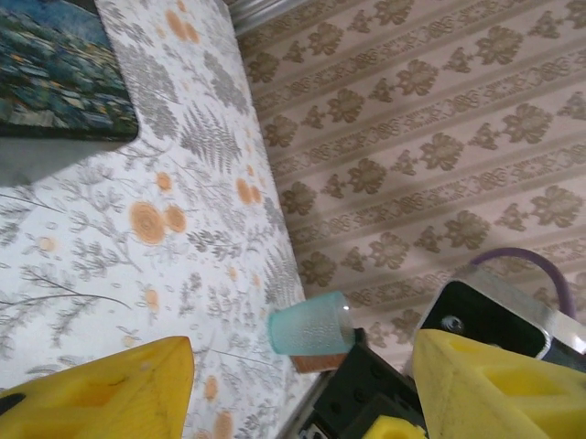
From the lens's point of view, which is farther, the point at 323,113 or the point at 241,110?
the point at 323,113

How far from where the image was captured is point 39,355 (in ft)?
0.660

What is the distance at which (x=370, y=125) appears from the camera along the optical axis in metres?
0.654

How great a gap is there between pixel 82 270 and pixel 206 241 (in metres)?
0.159

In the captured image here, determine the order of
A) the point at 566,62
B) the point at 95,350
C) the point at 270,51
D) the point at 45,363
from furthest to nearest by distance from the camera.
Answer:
the point at 270,51, the point at 566,62, the point at 95,350, the point at 45,363

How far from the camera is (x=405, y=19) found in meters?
0.639

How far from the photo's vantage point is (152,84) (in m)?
0.381

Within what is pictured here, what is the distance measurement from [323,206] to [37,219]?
19.86 inches

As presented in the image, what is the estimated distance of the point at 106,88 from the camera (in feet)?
0.620

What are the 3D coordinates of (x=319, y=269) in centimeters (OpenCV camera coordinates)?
(4.3, 9.3, 67.6)

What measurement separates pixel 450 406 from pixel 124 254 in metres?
0.266

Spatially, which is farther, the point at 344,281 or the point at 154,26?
the point at 344,281

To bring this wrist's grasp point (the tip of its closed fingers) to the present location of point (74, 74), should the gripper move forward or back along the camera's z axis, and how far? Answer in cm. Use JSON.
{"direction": "forward", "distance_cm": 7.8}

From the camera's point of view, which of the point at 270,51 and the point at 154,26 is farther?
the point at 270,51

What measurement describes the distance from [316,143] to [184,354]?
0.630 meters

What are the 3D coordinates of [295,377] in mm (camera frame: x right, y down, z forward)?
(-1, 222, 501)

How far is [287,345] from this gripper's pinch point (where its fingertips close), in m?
0.383

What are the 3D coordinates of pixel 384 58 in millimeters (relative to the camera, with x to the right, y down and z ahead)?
(161, -295, 649)

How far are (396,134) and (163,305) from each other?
0.500m

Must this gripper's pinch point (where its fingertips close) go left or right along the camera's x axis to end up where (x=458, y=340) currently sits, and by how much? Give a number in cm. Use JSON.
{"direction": "right", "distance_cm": 3.6}

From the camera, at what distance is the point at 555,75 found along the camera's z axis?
1.843ft

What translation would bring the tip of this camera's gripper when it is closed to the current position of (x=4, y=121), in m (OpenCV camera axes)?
(-0.113, -0.072, 0.040)

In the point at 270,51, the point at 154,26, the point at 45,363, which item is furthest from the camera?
the point at 270,51

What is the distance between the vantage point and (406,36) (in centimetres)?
63.7

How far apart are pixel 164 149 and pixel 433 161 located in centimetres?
45.1

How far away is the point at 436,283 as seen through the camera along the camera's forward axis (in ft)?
2.004

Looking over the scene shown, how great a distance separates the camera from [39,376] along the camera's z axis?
0.198 m
